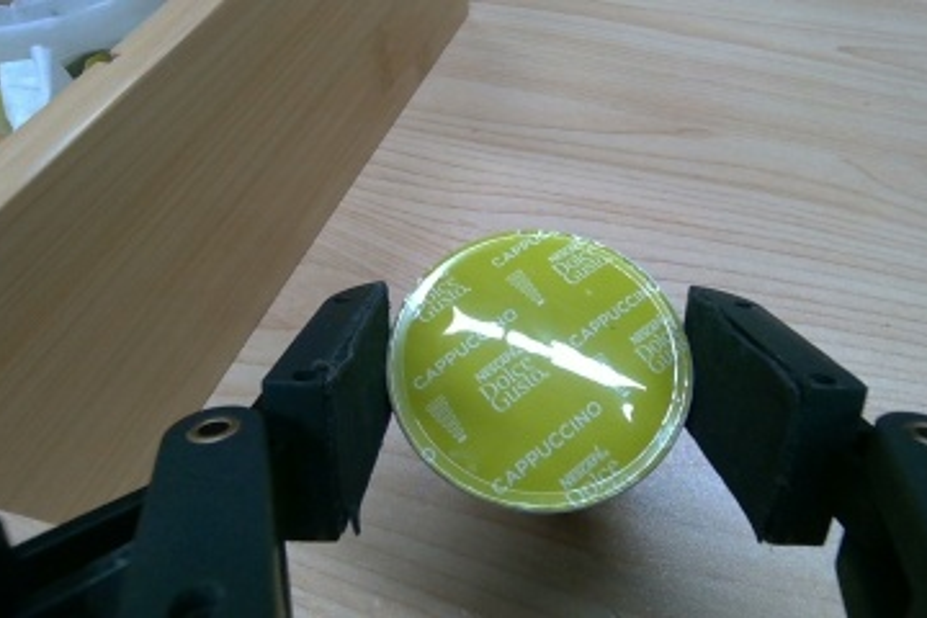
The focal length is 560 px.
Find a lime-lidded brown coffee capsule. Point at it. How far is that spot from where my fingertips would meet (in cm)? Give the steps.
Where the fingertips would meet: pixel (534, 352), depth ≈ 11.2 cm
Lime-lidded brown coffee capsule: pixel (542, 366), depth ≈ 8.6 cm
Ahead = object depth − fingertip depth = 8.6 − 11.2 = -2.6 cm
Right of the fingertips ≈ -0.1 cm
Down from the fingertips ≈ 0.0 cm
Distance = √(ahead² + right² + down²) = √((-2.6)² + (-0.1)² + 0.0²) = 2.6 cm
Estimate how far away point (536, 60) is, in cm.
22.0
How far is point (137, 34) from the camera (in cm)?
11.3
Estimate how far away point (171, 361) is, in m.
0.135
